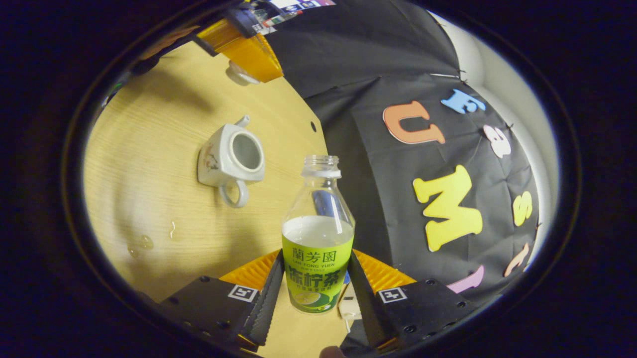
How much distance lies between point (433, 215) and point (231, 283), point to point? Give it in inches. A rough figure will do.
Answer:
28 in
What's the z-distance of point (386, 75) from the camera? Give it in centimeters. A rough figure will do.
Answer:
80 cm
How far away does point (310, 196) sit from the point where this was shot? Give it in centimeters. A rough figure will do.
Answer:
12 cm
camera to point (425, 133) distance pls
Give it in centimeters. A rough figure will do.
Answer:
65 cm
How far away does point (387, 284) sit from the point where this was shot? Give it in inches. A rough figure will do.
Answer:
3 in
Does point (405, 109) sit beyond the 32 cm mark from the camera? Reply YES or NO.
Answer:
YES
